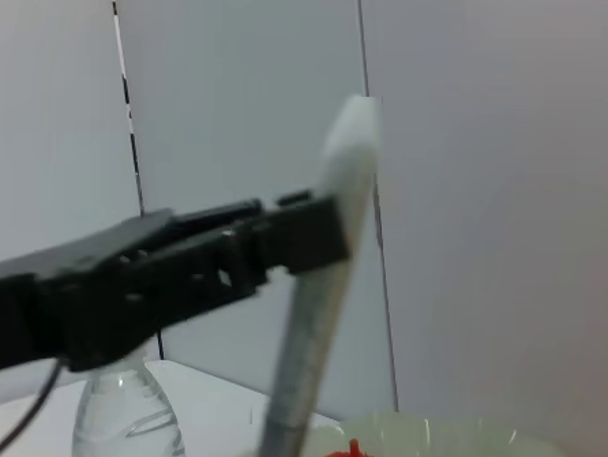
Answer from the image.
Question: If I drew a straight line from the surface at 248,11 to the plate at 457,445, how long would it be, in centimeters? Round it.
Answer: Roughly 42 centimeters.

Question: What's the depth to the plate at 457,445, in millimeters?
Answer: Roughly 570 millimeters.

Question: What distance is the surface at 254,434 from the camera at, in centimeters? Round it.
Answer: Roughly 73 centimeters.

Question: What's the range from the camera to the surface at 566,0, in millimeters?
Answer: Roughly 504 millimeters.

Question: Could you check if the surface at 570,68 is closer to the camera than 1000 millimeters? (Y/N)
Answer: Y.

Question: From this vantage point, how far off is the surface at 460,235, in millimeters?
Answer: Roughly 598 millimeters.

